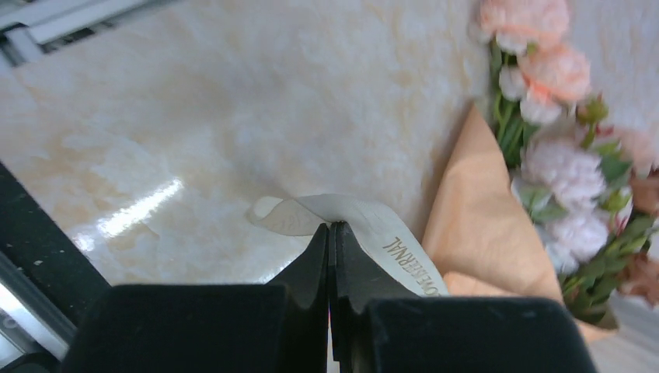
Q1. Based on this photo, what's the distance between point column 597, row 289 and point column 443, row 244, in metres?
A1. 0.151 meters.

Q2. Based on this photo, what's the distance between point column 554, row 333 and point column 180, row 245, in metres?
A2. 0.246 meters.

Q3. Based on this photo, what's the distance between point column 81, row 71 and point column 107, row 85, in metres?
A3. 0.014 meters.

